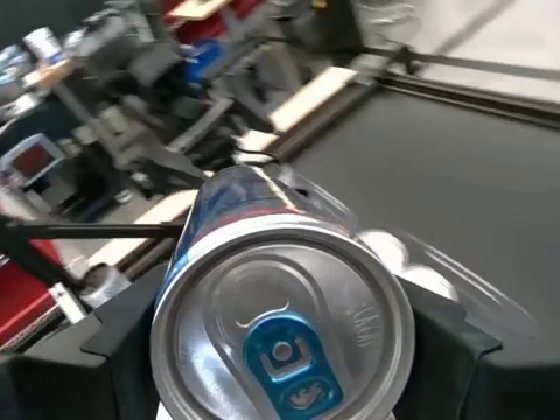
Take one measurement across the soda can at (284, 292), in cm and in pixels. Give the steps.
Actual size ≈ 4.5 cm
Edge pixels: (160, 292), (403, 292)
Size in the image = 403 - 160 = 243 px
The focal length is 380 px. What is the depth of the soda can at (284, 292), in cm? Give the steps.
Depth = focal length * actual size / size in the image = 380 * 4.5 / 243 = 7.0 cm
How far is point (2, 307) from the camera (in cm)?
170.0
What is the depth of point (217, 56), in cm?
285.2
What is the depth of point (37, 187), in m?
2.85
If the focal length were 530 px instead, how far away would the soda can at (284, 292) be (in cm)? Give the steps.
Depth = focal length * actual size / size in the image = 530 * 4.5 / 243 = 9.8 cm
